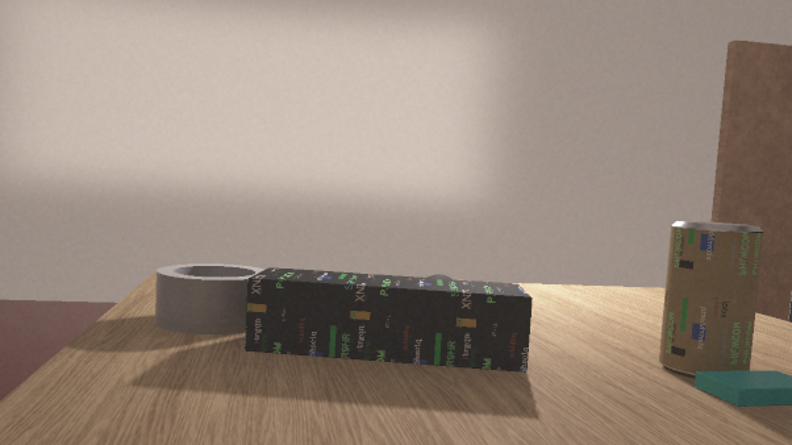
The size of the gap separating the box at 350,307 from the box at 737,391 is 0.12 m.
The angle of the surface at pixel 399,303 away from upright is 0 degrees.
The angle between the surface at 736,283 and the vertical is 0 degrees.
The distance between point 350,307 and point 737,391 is 0.28 m.
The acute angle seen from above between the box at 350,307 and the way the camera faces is 88 degrees.
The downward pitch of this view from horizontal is 3 degrees.
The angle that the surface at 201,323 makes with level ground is 90 degrees.
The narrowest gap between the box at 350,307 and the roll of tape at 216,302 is 0.01 m.
